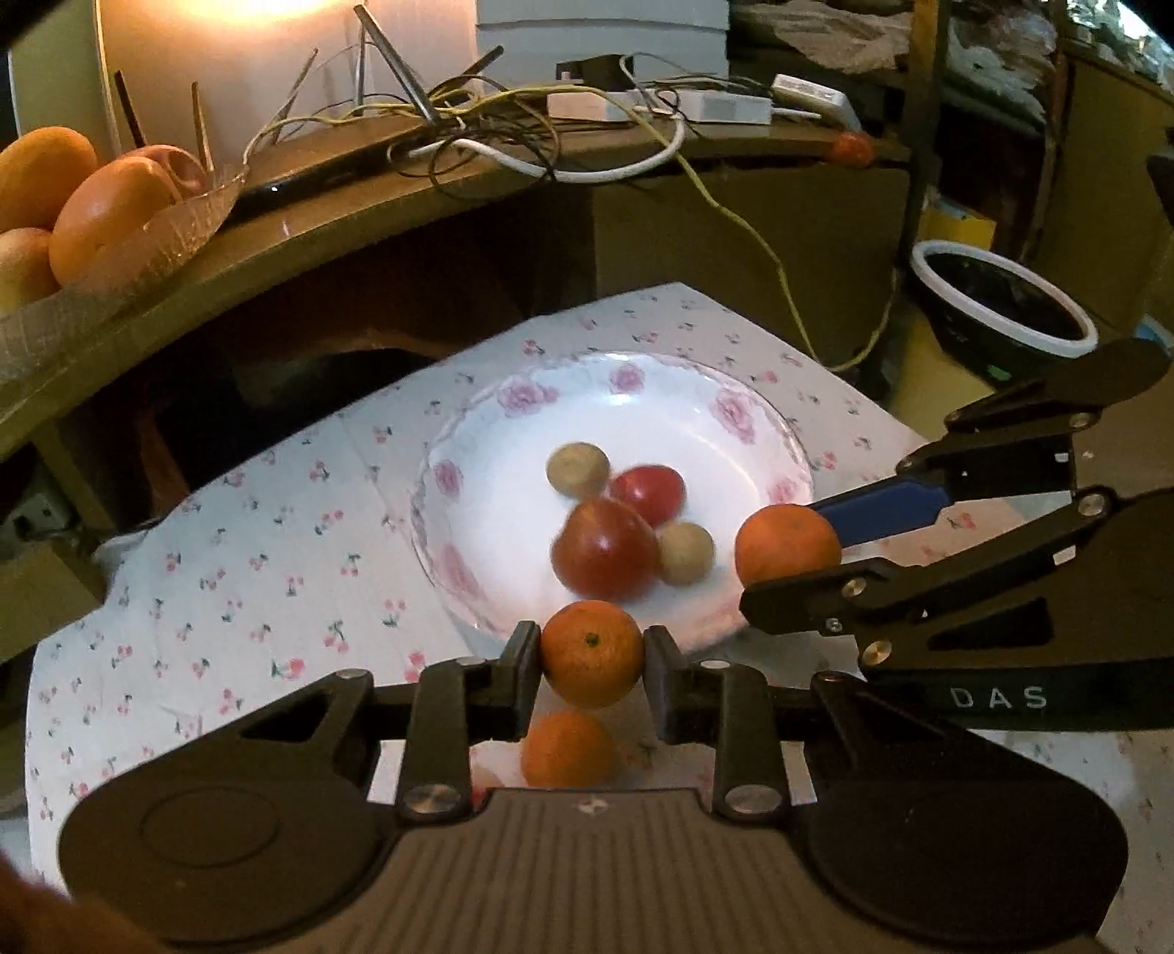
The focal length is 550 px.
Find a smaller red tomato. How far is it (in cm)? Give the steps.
Location: (650, 494)
Edges: (625, 471), (680, 511)
Span in the image = sqrt((680 - 625)**2 + (511 - 471)**2) = 68 px
True span ~ 3.0 cm
Depth = focal length * true span / span in the image = 550 * 3.0 / 68 = 24.3 cm
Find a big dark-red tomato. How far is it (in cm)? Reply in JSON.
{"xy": [604, 547], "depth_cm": 20.5}
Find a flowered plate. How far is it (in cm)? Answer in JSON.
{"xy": [734, 419], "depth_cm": 27.2}
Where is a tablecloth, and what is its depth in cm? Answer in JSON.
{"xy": [243, 580], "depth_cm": 24.8}
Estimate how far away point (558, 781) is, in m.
0.167
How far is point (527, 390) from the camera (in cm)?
29.0
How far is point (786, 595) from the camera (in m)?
0.147
